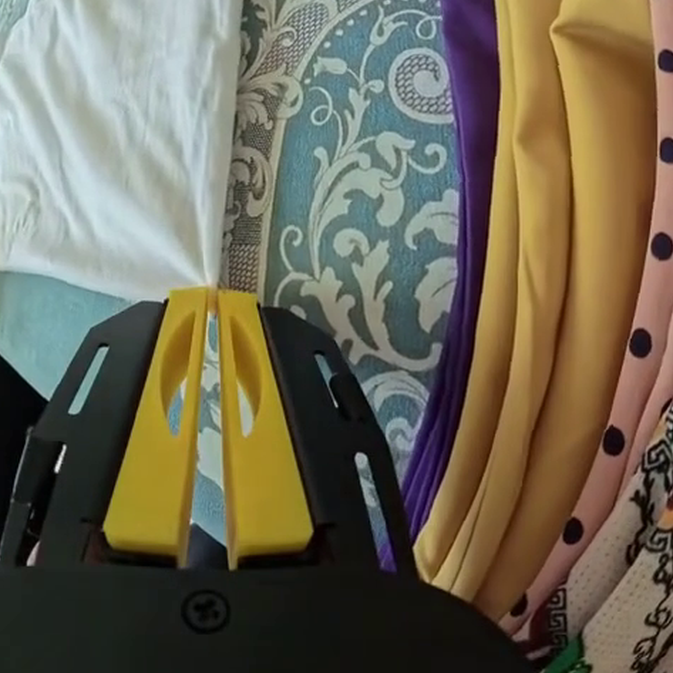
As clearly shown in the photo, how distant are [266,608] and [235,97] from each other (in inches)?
9.15

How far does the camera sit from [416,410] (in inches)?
6.57

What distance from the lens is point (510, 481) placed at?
4.36 inches

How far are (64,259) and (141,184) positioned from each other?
0.384 feet

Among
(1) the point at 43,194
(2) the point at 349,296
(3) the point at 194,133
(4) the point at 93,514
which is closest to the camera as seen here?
(4) the point at 93,514

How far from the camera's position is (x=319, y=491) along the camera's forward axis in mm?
71

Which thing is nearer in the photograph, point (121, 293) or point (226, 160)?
point (226, 160)

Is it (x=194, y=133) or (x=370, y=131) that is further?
(x=194, y=133)

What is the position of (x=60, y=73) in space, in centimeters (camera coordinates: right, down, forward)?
(-26.8, -27.8, 28.4)

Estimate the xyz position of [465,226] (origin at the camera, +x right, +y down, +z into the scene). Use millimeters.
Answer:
(47, -36, 136)

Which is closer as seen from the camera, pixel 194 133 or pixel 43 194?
pixel 194 133

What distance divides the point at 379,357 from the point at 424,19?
6.05 inches

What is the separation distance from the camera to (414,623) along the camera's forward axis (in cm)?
5.1

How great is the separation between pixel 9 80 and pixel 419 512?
66.9 centimetres

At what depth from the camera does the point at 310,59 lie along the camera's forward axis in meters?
0.176

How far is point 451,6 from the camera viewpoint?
0.125m

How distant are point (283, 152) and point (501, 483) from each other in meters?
0.171

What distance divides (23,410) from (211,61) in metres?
0.507

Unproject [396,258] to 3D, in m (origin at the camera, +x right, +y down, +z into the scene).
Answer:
(0.026, -0.032, 0.168)

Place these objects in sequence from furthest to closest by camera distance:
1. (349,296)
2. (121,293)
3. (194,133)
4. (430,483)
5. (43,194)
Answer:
(43,194)
(121,293)
(194,133)
(349,296)
(430,483)

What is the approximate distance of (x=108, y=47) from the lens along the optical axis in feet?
0.805

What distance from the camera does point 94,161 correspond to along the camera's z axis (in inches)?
10.08

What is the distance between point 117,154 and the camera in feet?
0.798
